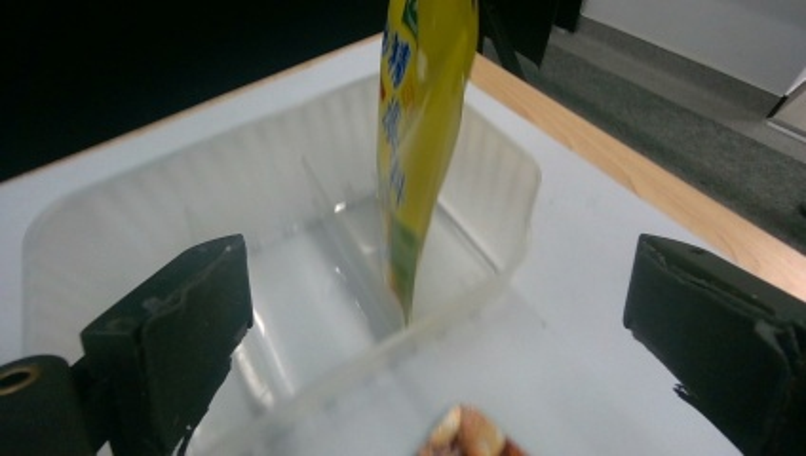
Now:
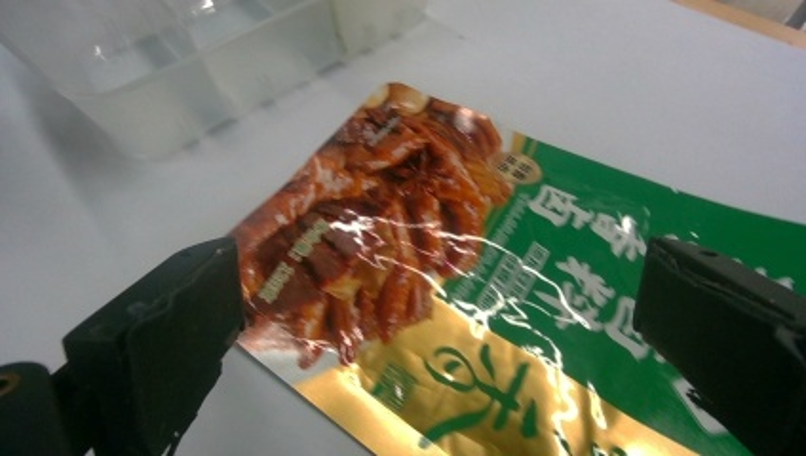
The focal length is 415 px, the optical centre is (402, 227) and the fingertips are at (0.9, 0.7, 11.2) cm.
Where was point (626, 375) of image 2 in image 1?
out of view
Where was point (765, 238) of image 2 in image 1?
out of view
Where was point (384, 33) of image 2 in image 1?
[461, 316]
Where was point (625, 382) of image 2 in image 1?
out of view
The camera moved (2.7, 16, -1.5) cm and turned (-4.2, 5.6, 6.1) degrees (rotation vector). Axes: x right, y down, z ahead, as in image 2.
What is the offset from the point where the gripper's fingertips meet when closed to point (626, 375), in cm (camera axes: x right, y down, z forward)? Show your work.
Same point in image 1: out of view, so can't triangulate
Estimated depth ≈ 14.6 cm
Right of the camera ≈ 8.0 cm
Down from the camera ≈ 5.3 cm
Offset = (right, down, depth) - fingertips = (8.0, 5.3, 14.6) - (0.9, 0.7, 11.2) = (7.1, 4.6, 3.4) cm
Between the fingers? no
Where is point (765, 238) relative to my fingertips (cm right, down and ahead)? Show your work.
Same point in image 1: out of view, so can't triangulate
Estimated depth ≈ 16.8 cm
Right of the camera ≈ 14.9 cm
Down from the camera ≈ 0.5 cm
Offset = (right, down, depth) - fingertips = (14.9, 0.5, 16.8) - (0.9, 0.7, 11.2) = (14.0, -0.2, 5.6) cm
Between the fingers? no
